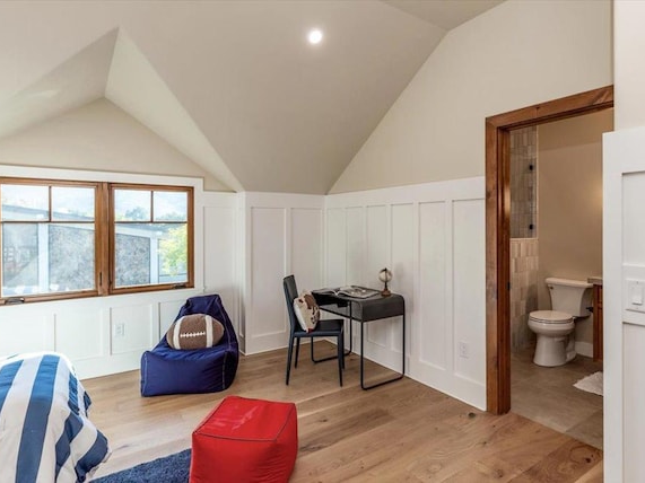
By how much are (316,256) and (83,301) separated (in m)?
2.37

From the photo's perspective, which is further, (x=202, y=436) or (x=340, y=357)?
(x=340, y=357)

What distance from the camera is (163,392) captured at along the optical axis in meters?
3.10

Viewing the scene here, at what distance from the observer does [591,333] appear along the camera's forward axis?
378 cm

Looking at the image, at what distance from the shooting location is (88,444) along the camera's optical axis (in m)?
1.63

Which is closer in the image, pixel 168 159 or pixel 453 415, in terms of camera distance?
pixel 453 415

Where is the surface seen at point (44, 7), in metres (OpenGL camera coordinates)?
(-1.42, 1.20, -1.99)

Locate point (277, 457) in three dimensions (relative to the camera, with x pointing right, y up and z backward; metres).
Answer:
(-0.22, -1.07, -1.90)

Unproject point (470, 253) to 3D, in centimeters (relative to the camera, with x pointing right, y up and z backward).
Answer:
(113, -9, -288)

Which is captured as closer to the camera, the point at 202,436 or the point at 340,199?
the point at 202,436

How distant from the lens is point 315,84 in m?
3.14

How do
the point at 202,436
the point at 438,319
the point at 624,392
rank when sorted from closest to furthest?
the point at 624,392, the point at 202,436, the point at 438,319

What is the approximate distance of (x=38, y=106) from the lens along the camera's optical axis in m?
2.85

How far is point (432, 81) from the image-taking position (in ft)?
10.4

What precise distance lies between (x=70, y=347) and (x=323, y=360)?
7.54 feet

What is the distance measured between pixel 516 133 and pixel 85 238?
4404mm

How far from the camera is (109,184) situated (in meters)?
3.60

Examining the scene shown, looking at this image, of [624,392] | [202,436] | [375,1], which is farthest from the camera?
[375,1]

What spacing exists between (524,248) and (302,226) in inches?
96.0

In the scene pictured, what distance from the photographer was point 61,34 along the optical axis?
2.17 m

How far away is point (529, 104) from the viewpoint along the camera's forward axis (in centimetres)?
247

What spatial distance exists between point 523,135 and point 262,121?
9.14 feet

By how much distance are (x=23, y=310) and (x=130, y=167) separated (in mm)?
1516
